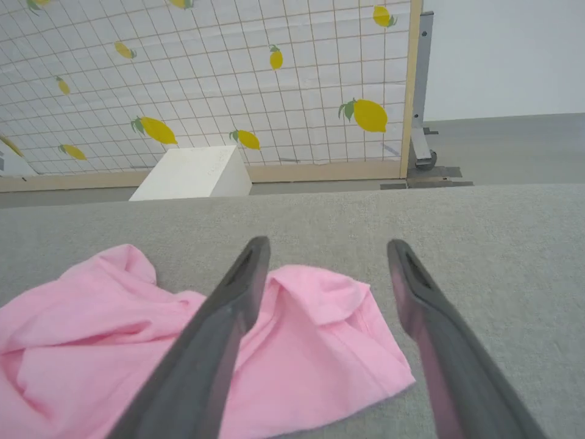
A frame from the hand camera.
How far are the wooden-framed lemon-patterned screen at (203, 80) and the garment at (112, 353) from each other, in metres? Measured in 3D, the distance from the wooden-framed lemon-patterned screen at (203, 80) to the garment at (112, 353) is 0.701 metres.
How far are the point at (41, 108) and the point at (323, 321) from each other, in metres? Measured in 3D, the distance from the point at (41, 108) to the point at (323, 321) is 1.092 metres.
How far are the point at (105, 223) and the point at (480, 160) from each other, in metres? Measured in 3D, the distance from the point at (105, 223) to the point at (480, 160) is 0.903 metres.
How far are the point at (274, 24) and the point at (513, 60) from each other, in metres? Measured in 3D, the distance from the point at (274, 24) to the point at (513, 60) is 0.612 metres.
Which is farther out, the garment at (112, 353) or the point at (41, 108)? Ranking the garment at (112, 353) and the point at (41, 108) by depth, the farther comes out as the point at (41, 108).
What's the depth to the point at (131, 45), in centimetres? The z-distance from the camera to the point at (131, 45) is 70.9 centimetres.
